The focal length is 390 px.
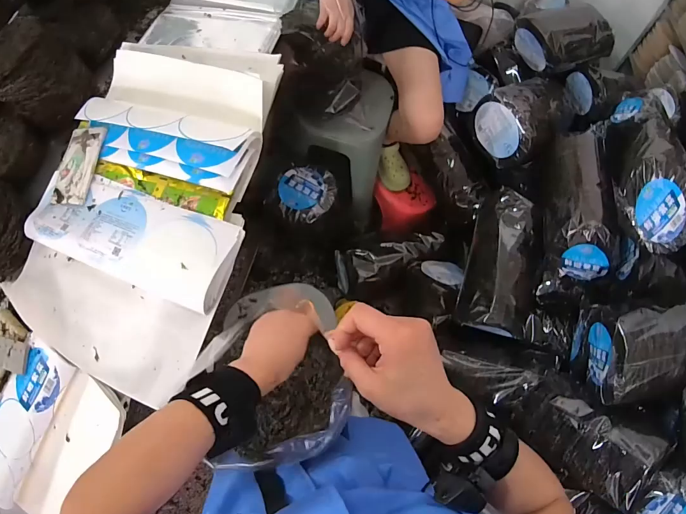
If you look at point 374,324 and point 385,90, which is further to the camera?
point 385,90

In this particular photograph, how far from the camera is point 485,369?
0.993 meters

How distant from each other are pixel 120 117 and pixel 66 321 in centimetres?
44.5

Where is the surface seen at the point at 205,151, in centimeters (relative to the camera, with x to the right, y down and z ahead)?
(-24.7, -20.0, 67.5)

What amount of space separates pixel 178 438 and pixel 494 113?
1037mm

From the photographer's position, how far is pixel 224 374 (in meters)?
0.358

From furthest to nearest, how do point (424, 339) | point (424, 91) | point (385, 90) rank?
point (385, 90), point (424, 91), point (424, 339)

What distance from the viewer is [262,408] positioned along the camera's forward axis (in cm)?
50.2

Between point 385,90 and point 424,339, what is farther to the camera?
point 385,90

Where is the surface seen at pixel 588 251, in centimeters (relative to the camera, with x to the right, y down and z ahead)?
(59.7, -2.0, 80.6)

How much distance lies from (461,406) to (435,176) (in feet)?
3.298

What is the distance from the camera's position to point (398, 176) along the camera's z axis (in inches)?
51.18

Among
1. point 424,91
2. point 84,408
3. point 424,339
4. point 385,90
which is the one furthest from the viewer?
point 385,90

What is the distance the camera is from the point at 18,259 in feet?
2.151

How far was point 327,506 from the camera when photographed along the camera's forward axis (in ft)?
1.022

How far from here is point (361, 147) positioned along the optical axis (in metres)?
1.083

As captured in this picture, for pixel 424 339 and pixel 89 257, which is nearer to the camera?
pixel 424 339

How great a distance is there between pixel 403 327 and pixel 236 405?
0.172 meters

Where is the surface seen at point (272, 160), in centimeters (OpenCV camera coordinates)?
(-22.8, -32.6, 127.4)

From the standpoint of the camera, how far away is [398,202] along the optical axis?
1336 millimetres

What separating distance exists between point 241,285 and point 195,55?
84.2 centimetres

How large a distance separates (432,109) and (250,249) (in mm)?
836

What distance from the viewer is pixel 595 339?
0.730 metres
